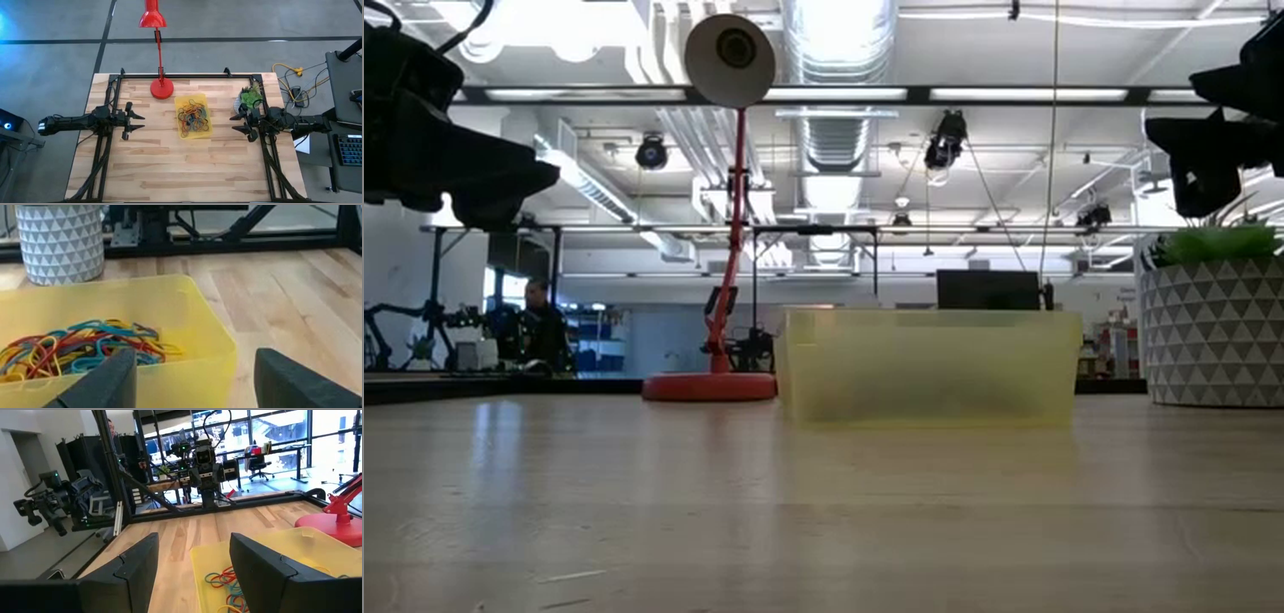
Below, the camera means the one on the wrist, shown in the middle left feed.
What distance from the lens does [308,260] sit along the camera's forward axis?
55.2cm

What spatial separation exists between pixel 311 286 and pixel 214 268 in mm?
121

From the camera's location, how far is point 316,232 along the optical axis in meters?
0.64

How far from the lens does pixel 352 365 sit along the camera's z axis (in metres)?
0.34

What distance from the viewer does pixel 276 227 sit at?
0.66 metres

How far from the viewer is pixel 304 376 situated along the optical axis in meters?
0.09

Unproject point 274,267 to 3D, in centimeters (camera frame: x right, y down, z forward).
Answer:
(12.0, -5.1, 52.8)

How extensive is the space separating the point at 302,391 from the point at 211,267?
1.486 feet

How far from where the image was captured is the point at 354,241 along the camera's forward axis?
0.65 metres

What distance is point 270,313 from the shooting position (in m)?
0.42

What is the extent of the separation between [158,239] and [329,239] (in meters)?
0.26

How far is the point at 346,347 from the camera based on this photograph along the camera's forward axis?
36.2 centimetres

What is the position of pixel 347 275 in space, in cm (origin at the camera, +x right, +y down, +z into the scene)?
(20.4, -3.8, 50.5)

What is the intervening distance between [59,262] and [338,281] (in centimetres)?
35.7

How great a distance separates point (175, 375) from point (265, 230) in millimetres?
434

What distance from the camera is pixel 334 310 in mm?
427

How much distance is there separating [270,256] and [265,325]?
19.2 centimetres

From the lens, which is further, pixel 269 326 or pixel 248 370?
pixel 269 326

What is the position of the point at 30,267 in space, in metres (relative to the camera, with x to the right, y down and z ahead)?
(-0.208, -0.054, 0.545)
